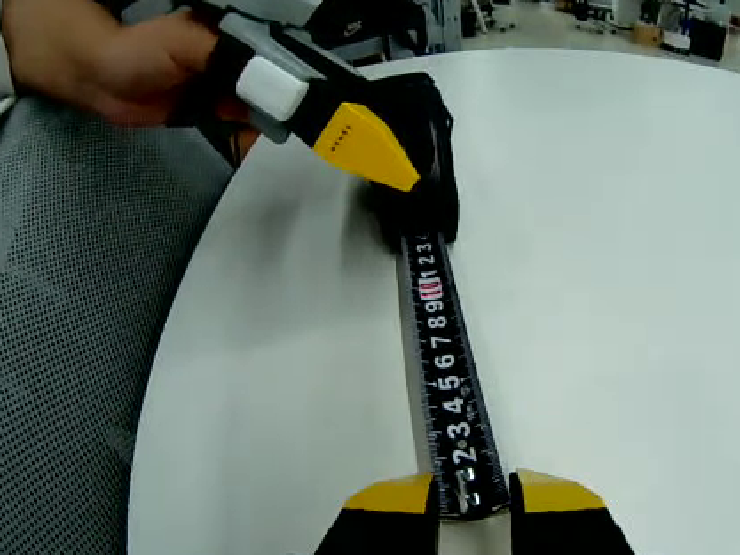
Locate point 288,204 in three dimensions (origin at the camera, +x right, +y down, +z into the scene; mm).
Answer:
(-64, -55, 283)

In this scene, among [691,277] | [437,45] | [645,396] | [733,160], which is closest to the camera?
[645,396]

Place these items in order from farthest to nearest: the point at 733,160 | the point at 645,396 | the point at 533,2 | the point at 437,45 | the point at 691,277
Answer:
the point at 533,2 > the point at 437,45 > the point at 733,160 > the point at 691,277 > the point at 645,396

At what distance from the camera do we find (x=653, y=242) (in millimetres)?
176

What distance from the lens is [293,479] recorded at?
142mm

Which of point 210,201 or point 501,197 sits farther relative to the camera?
point 210,201

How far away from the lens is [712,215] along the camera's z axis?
0.178 meters

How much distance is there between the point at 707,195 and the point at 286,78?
0.943 feet

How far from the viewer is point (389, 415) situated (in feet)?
0.496

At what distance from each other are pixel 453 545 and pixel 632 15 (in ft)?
18.109

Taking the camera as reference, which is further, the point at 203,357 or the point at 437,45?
the point at 437,45

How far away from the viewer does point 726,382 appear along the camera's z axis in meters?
0.109

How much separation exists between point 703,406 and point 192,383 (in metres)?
0.257

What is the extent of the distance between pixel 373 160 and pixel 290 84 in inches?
2.06

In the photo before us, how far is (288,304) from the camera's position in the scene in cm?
21.0

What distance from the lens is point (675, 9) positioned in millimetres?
2576

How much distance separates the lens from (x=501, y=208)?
22.4 centimetres

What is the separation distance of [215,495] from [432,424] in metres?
0.109

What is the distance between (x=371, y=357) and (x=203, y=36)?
7.56 inches

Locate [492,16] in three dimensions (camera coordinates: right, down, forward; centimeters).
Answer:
(125.8, -323.6, 363.8)

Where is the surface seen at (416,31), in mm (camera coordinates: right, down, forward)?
(82, -671, 865)

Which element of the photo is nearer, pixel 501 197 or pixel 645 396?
pixel 645 396

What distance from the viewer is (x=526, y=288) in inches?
6.99
